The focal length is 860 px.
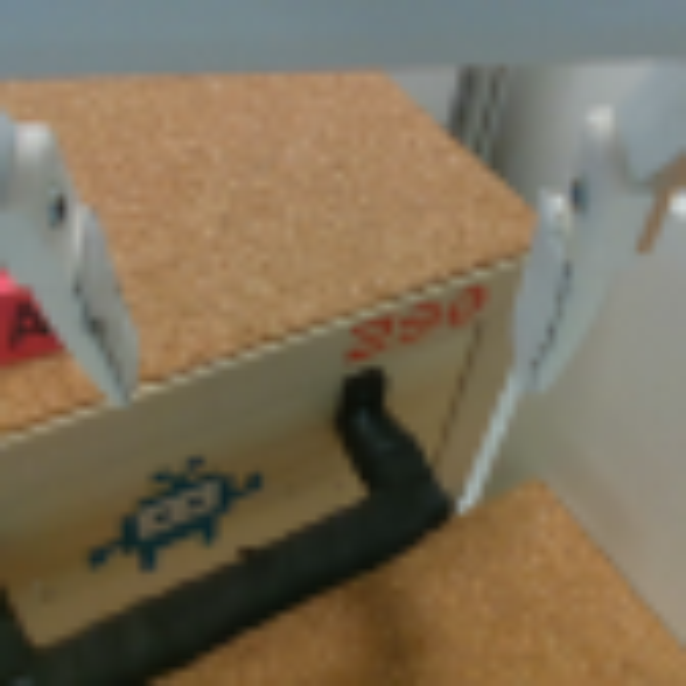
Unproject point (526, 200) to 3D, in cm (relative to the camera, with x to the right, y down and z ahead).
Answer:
(20.8, -17.2, 102.2)

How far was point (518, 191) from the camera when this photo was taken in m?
1.030

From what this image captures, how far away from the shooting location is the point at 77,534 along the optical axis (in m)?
0.382

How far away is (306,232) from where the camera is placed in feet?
1.329

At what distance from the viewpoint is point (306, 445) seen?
435 millimetres

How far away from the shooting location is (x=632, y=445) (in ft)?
1.722

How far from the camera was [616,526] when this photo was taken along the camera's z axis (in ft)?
1.825

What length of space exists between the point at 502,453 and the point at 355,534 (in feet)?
0.932

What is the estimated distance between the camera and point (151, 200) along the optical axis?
408mm

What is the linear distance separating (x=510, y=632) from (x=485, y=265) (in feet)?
0.781

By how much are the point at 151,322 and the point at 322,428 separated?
11.5cm

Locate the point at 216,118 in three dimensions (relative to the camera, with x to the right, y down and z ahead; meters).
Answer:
(-0.072, -0.121, 0.460)

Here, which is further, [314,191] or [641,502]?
[641,502]

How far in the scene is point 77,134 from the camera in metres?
0.435

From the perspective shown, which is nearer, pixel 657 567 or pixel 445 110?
pixel 657 567

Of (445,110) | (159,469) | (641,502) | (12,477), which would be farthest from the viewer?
(445,110)

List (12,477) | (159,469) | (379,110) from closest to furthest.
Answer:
(12,477) < (159,469) < (379,110)

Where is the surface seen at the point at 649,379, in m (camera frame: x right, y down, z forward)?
(0.171, 0.021, 0.498)

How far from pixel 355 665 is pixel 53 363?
0.859 ft

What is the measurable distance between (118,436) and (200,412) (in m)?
0.036

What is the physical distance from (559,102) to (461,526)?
0.553 meters

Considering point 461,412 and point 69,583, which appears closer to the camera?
point 69,583

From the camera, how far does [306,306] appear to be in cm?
37.3
